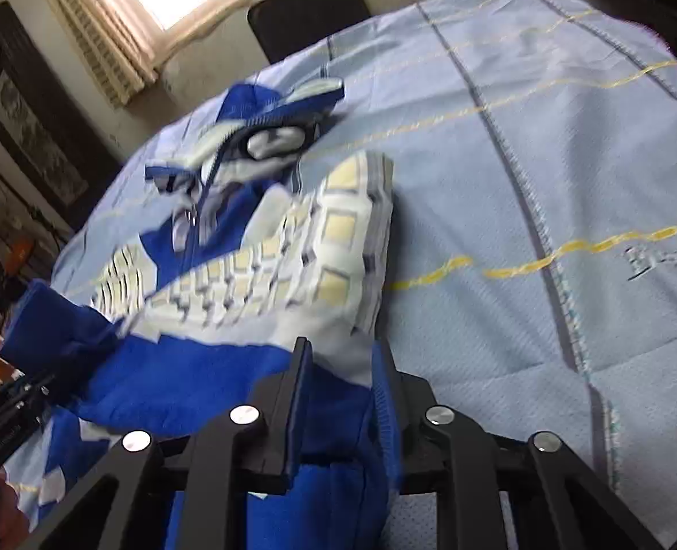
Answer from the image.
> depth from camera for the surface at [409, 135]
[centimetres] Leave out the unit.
25
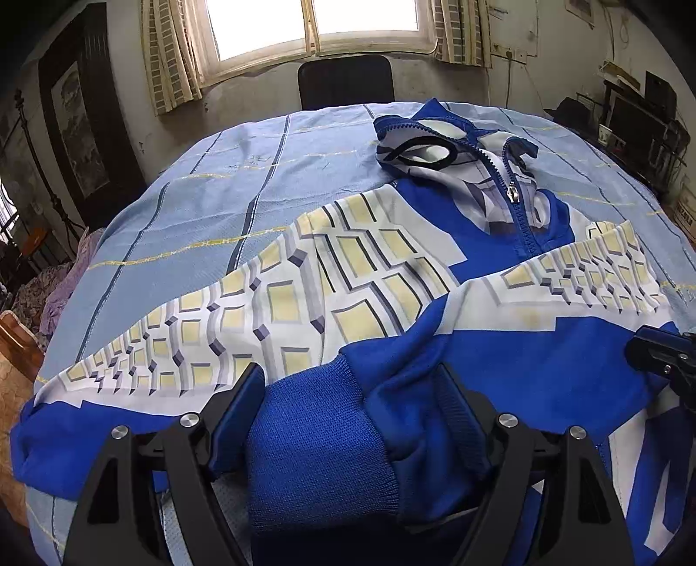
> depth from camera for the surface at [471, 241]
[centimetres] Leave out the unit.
16
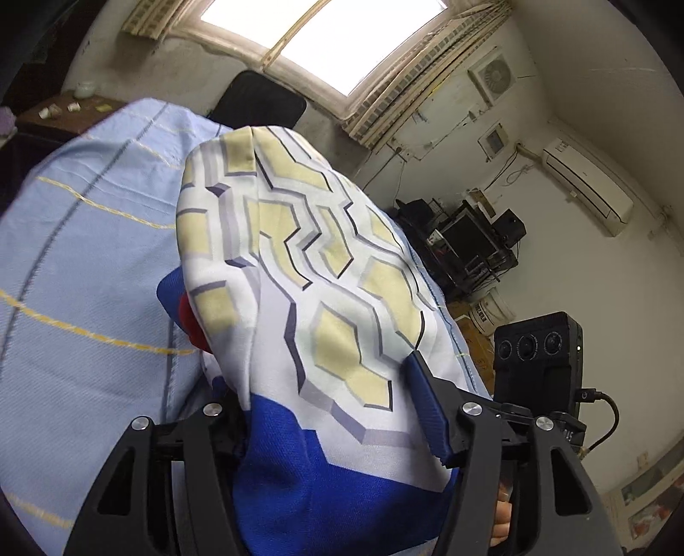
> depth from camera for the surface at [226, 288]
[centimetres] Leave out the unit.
8
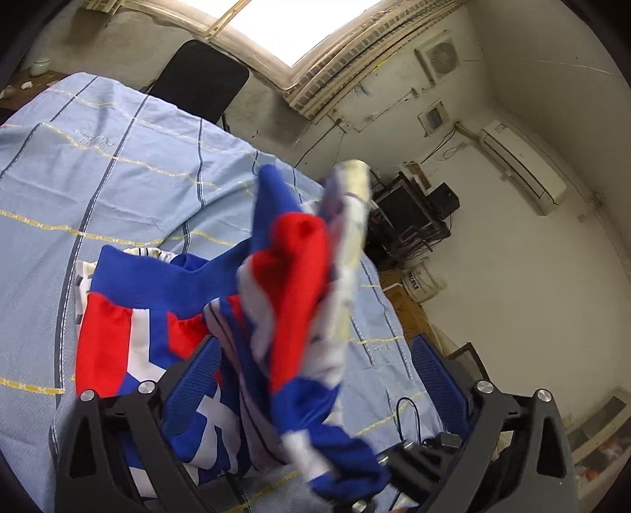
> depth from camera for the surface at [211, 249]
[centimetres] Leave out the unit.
29
